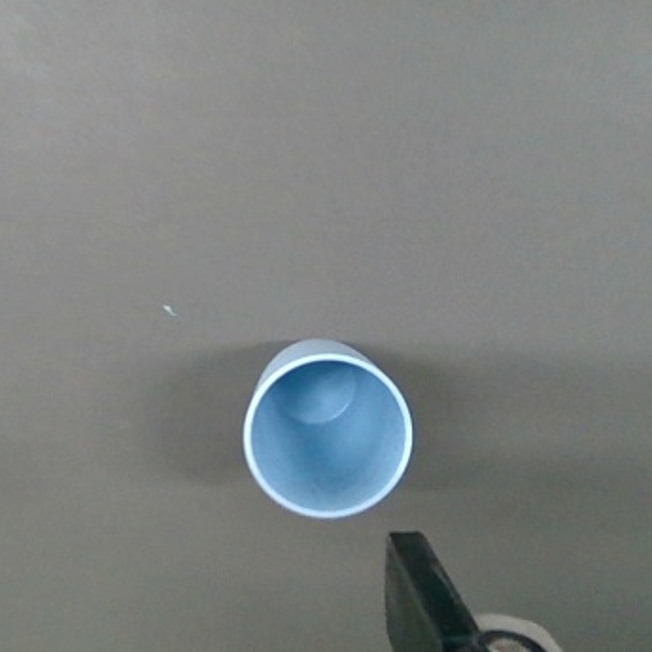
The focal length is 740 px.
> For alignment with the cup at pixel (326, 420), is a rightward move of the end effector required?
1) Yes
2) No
1
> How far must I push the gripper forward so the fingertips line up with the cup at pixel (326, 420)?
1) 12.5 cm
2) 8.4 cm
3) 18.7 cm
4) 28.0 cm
4
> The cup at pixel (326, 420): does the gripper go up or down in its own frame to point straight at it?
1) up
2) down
2
